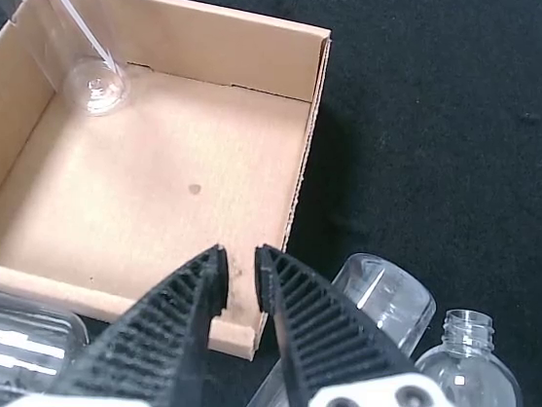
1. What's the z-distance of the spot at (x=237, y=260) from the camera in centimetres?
21.3 cm
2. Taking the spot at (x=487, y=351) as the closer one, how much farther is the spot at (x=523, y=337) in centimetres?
2.8 cm
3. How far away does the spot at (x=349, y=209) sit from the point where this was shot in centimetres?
22.8 cm
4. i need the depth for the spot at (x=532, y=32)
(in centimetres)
27.7 cm
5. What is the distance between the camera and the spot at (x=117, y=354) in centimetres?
9.1 cm
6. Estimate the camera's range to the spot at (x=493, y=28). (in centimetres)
27.8 cm
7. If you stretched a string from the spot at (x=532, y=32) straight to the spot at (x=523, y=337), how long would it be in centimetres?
19.0 cm
